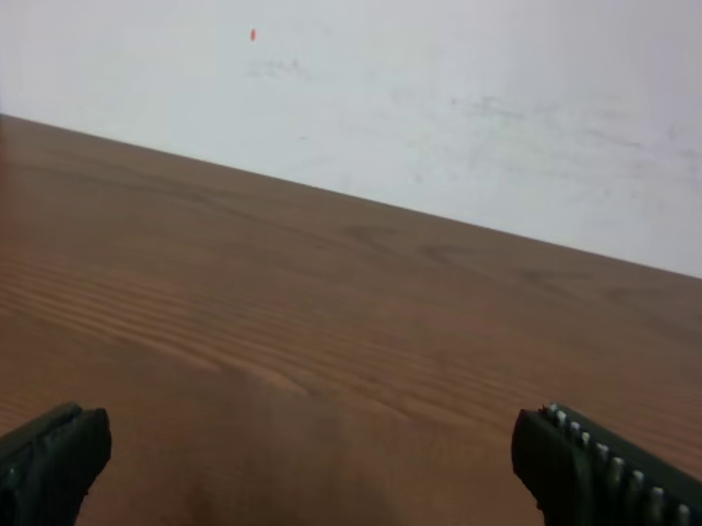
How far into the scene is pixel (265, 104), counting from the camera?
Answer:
I'd say 0.577 meters.
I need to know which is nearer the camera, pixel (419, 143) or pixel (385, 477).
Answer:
That would be pixel (385, 477).
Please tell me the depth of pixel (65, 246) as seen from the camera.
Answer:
Looks like 0.402 meters.
